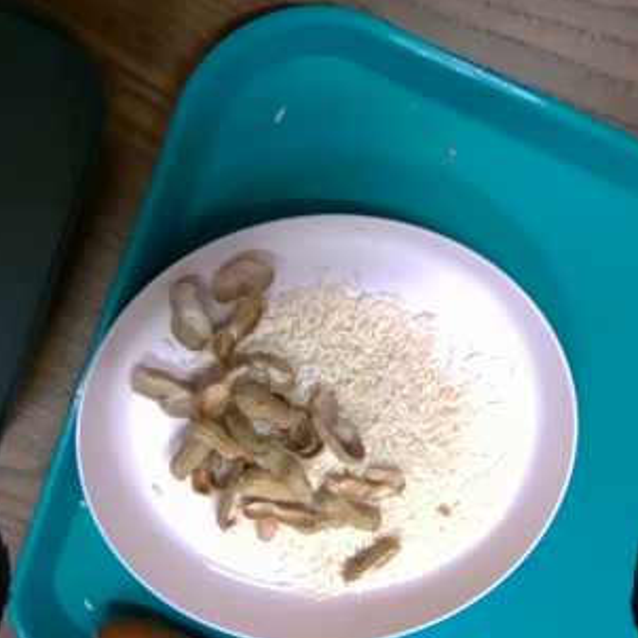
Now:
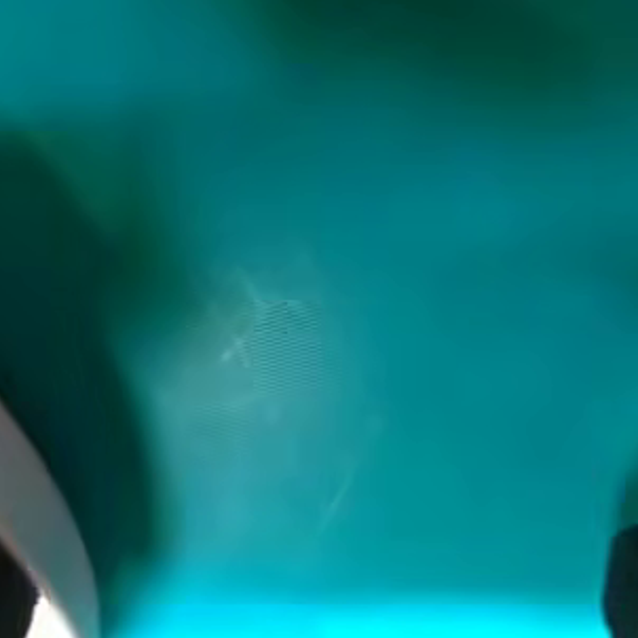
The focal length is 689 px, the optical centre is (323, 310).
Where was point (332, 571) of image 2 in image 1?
[623, 435]
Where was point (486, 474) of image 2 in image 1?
out of view
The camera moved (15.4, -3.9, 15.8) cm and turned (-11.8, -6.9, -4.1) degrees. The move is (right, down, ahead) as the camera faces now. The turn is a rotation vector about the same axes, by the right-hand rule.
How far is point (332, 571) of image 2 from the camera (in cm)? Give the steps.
In image 1: (623, 435)
Lens distortion: small
Corrected for the turn = (623, 435) rotated by (11.8, 6.9, 4.1) degrees = (715, 320)
Shift in x = 715 - 332 = 383 px
Pixels from centre = 715 - 323 = 392 px
Depth = (focal length * move right - pixels from centre * move ahead) / shift = (689 * 15.4 - 392 * 15.8) / 383 = (10610.6 - 6193.6) / 383 = 4417 / 383 = 11.5 cm
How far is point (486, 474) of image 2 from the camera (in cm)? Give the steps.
In image 1: out of view, so can't triangulate
Estimated depth: about 9.8 cm
